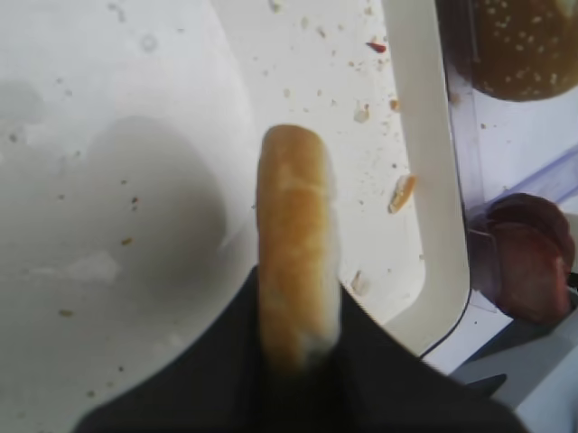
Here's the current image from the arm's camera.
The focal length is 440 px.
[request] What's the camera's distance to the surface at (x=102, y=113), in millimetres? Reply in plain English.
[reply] From the viewpoint of this photo, the surface at (x=102, y=113) is 154 mm away.
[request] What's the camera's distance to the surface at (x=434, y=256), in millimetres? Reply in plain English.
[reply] From the viewpoint of this photo, the surface at (x=434, y=256) is 255 mm away.
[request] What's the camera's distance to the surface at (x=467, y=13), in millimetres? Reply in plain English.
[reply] From the viewpoint of this photo, the surface at (x=467, y=13) is 205 mm away.
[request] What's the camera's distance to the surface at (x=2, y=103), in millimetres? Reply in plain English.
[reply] From the viewpoint of this photo, the surface at (x=2, y=103) is 138 mm away.
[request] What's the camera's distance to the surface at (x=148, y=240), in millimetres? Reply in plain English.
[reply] From the viewpoint of this photo, the surface at (x=148, y=240) is 169 mm away.
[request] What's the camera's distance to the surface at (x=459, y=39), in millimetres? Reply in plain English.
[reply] From the viewpoint of this photo, the surface at (x=459, y=39) is 214 mm away.
